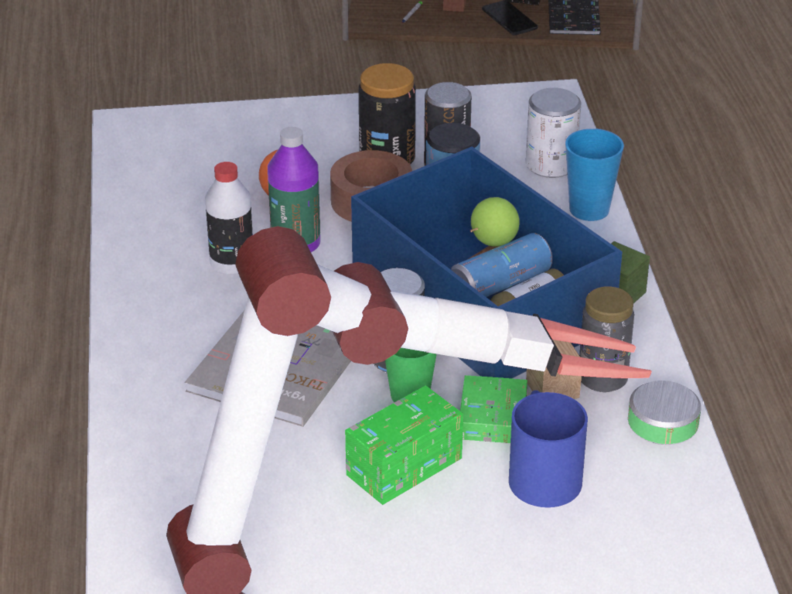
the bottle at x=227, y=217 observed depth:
2.4 metres
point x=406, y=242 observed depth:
2.3 metres
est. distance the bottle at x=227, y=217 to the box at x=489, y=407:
0.5 metres
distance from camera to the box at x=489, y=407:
2.2 metres
